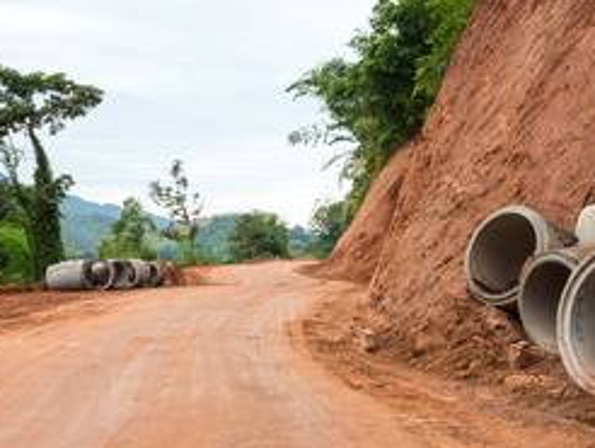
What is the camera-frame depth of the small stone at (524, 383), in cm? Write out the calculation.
Edge pixels: (503, 385), (541, 380)
Real span across the view ≈ 35.7 cm
Apparent span = sqrt((541 - 503)^2 + (385 - 380)^2) = 38 px
Focal length ≈ 610 px
Depth = focal length * real span / apparent span = 610 * 35.7 / 38 = 573.1 cm
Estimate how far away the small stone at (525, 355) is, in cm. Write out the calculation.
Edge pixels: (507, 355), (540, 355)
Real span across the view ≈ 33.4 cm
Apparent span = 540 - 507 = 33 px
Depth = focal length * real span / apparent span = 610 * 33.4 / 33 = 617.4 cm
